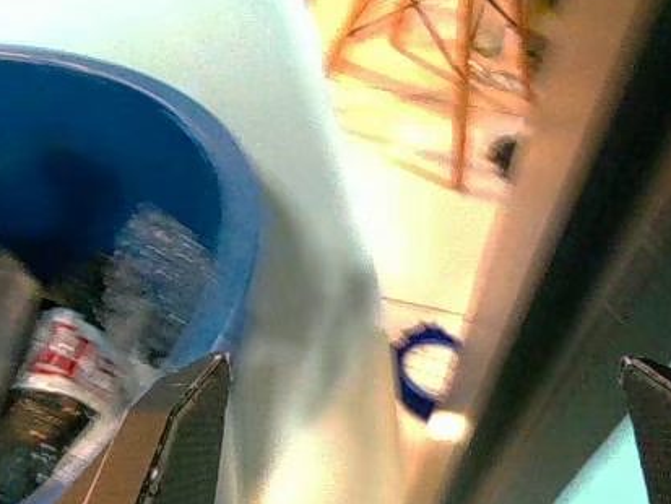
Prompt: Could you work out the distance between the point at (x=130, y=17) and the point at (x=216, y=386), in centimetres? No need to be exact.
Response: It comes to 36 centimetres.

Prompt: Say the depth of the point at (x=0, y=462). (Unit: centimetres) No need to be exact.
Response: It's about 29 centimetres away.

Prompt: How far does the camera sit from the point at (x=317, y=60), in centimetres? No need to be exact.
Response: Close to 40 centimetres.

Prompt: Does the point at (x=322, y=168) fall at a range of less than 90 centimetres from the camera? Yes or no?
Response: Yes.

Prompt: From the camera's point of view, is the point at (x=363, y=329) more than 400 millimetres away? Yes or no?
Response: Yes.

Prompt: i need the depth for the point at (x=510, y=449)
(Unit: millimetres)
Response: Estimated at 230 millimetres.

